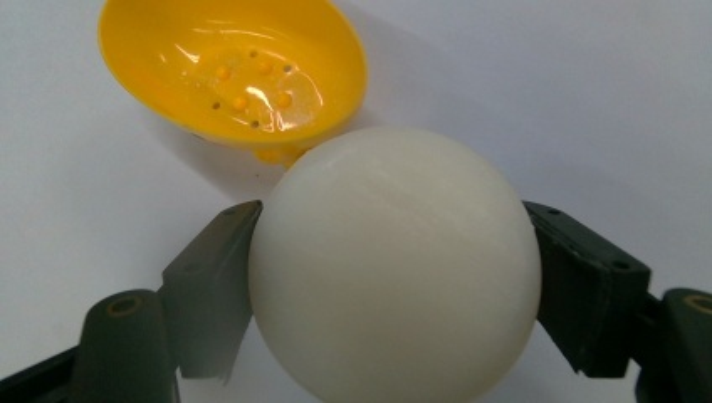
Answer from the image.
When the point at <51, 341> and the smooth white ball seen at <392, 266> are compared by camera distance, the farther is the point at <51, 341>.
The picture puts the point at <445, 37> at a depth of 7.6 in.
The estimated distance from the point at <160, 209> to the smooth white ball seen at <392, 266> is 6.5 in.
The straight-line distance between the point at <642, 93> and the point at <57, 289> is 12.1 in.
